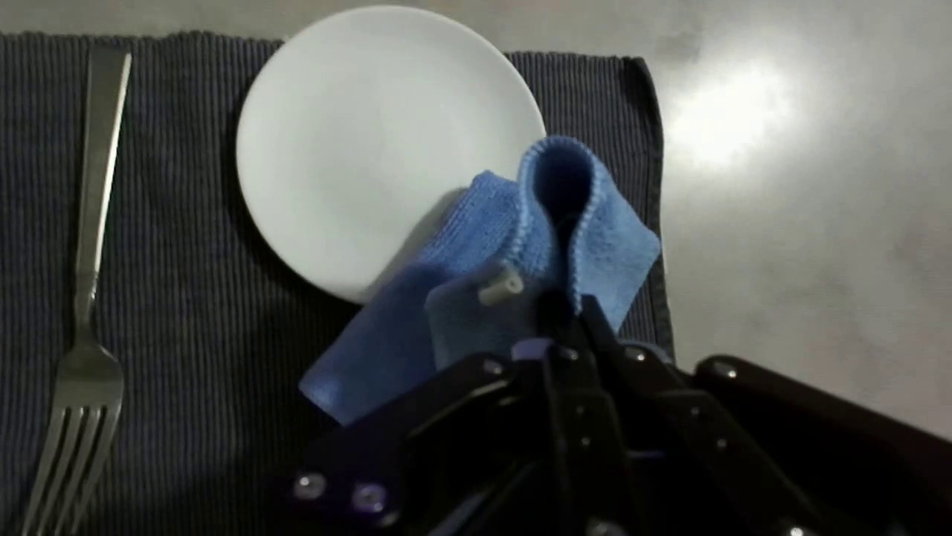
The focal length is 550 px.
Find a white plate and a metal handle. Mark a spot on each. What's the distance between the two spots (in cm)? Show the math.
White plate: pixel (391, 109), depth ≈ 25.5 cm
Metal handle: pixel (110, 60), depth ≈ 23.7 cm
Offset across the image ≈ 12.0 cm
Depth offset = 25.5 - 23.7 = 1.8 cm
Distance = √(offset across the image² + depth offset²) = √(12.0² + 1.8²) = 12.1 cm
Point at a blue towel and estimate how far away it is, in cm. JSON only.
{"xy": [547, 229], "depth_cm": 15.7}
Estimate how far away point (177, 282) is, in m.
0.235
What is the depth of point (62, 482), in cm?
22.0
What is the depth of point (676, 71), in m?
0.296
